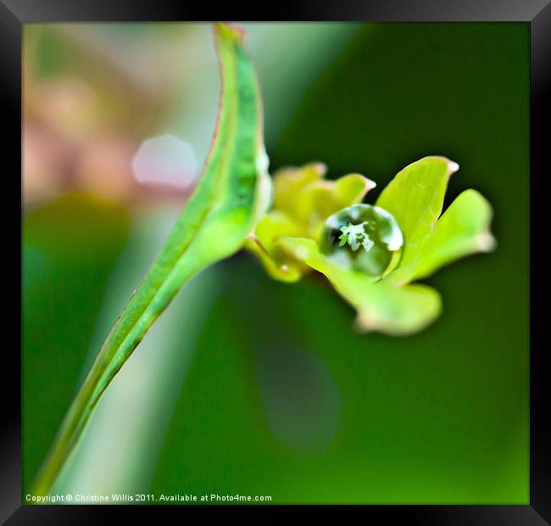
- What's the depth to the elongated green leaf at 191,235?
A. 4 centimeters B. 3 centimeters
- A
